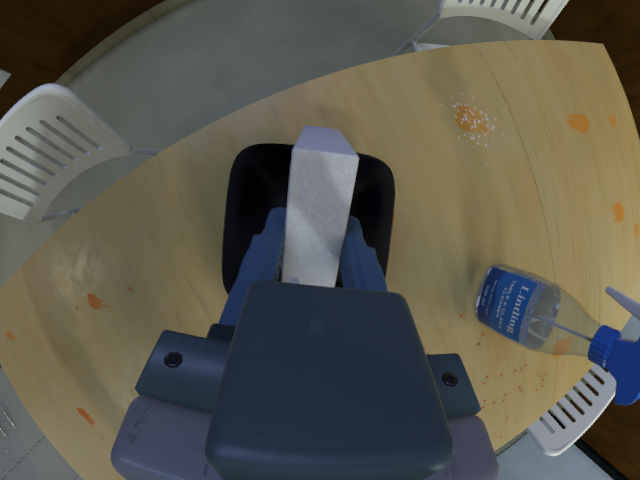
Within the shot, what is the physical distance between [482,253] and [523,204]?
0.353 feet

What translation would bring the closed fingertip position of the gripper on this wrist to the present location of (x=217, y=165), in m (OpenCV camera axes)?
(-0.115, -0.076, 0.123)

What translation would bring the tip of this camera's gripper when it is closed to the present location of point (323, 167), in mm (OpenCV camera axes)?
(5, -23, -46)

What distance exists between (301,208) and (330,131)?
0.100 metres

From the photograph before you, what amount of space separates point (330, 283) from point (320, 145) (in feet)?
0.251

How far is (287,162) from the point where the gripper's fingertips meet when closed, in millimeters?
119

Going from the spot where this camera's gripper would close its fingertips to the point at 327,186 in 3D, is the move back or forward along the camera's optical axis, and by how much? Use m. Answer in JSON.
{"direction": "back", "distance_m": 0.042}

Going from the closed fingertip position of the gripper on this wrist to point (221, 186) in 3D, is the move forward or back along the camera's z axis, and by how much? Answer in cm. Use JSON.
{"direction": "forward", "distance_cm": 12.6}

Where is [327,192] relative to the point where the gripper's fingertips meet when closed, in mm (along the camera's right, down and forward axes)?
(7, -13, -40)

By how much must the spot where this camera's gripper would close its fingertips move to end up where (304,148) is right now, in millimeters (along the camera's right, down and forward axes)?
(-3, -32, -49)

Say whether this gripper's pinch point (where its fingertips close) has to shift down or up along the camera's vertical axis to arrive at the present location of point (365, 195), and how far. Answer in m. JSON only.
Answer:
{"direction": "up", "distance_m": 0.036}

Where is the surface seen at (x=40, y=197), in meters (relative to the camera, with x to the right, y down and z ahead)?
(-0.650, -0.099, 0.385)

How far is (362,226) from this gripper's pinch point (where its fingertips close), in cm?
12.5

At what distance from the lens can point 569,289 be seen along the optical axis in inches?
13.69

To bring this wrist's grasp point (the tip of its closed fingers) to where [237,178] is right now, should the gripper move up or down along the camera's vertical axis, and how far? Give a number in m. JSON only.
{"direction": "up", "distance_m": 0.048}

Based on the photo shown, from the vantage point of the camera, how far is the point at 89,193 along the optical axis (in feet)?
3.173

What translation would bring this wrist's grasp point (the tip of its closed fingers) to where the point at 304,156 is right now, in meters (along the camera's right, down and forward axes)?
(-0.003, -0.028, -0.049)

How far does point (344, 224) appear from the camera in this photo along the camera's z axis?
0.448 feet

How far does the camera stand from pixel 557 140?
0.318 meters

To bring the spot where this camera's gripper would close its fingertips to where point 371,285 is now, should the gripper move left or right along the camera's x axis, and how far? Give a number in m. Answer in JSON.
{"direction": "right", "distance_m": 0.024}
